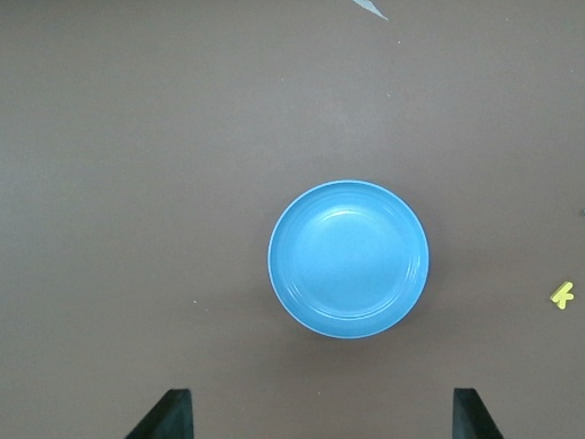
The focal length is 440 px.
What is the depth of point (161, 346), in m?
0.576
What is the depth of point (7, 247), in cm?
56.0
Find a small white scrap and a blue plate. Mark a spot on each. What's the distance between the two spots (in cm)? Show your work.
Small white scrap: pixel (360, 0), depth: about 53.6 cm
Blue plate: pixel (350, 254), depth: about 56.1 cm
Gap across the image: about 31.0 cm
Depth gap = 56.1 - 53.6 = 2.5 cm
Distance = sqrt(gap across the image^2 + depth gap^2) = sqrt(31.0^2 + 2.5^2) = 31.1 cm
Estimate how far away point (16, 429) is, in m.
0.584
